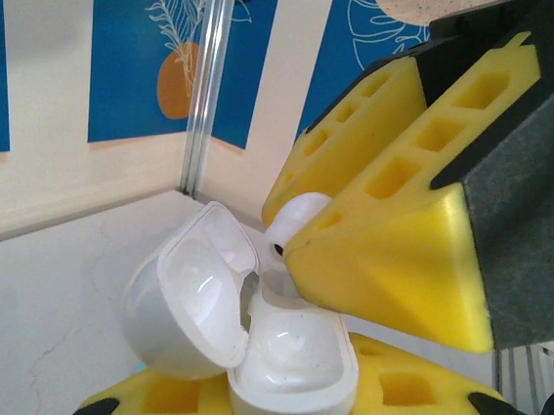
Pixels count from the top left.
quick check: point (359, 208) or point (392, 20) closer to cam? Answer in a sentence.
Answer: Of point (392, 20) and point (359, 208), the one nearer the lens is point (359, 208).
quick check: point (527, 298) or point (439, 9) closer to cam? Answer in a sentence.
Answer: Of point (439, 9) and point (527, 298), the one nearer the lens is point (527, 298).
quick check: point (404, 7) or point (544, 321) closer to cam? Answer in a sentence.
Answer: Of point (544, 321) and point (404, 7), the one nearer the lens is point (544, 321).
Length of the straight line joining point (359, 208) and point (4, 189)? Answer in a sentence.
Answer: Measured in 3D, the distance from point (359, 208) to point (4, 189) is 0.653m.
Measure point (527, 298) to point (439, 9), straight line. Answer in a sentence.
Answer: The actual distance between point (527, 298) and point (439, 9) is close to 0.682m.
